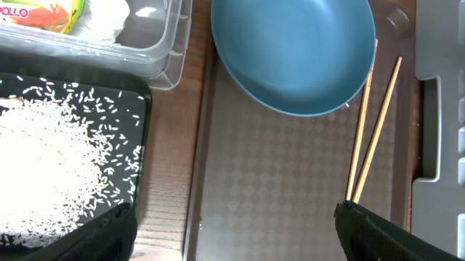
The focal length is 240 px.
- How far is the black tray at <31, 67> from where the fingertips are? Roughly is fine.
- About 10 in
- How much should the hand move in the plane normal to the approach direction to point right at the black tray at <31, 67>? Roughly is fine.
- 8 in to the left / 1 in up
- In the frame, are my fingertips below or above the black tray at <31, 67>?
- Below
